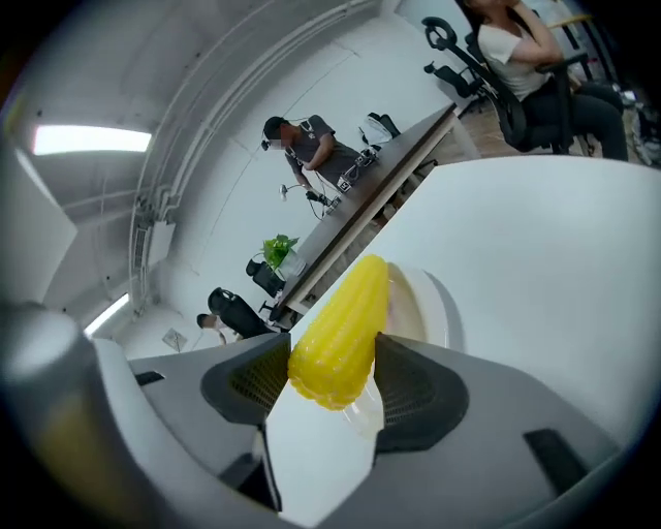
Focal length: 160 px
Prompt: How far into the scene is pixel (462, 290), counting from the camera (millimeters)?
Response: 122 mm

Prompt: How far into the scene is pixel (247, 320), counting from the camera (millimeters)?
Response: 1184 mm

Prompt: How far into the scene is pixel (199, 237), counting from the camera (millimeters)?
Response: 2624 mm

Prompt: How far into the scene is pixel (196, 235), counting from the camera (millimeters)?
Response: 2598 mm

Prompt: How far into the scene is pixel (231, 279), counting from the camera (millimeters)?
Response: 3022 mm

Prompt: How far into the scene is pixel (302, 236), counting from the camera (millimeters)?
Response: 2736 mm

